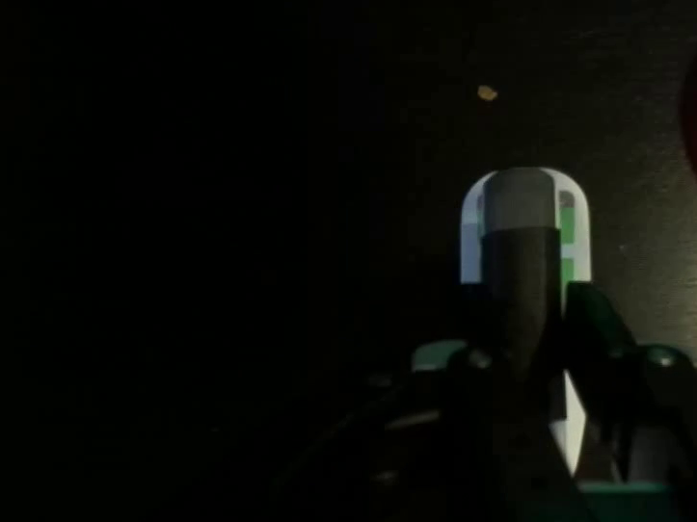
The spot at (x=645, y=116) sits 279 mm from the camera.
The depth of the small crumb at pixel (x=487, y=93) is 294 mm.
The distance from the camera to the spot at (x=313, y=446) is 103 mm.
